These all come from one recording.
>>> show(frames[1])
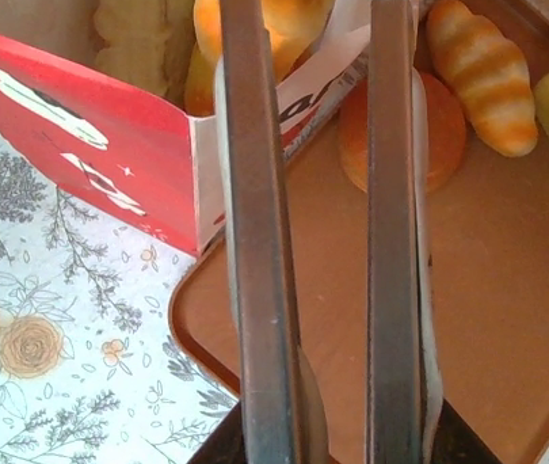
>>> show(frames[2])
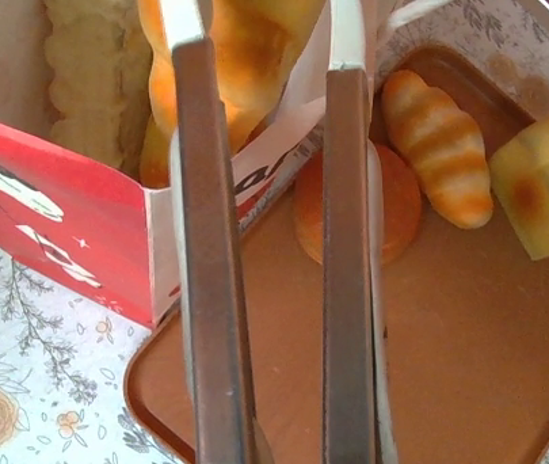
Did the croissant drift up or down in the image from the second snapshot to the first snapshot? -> up
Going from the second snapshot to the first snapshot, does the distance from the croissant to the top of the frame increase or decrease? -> decrease
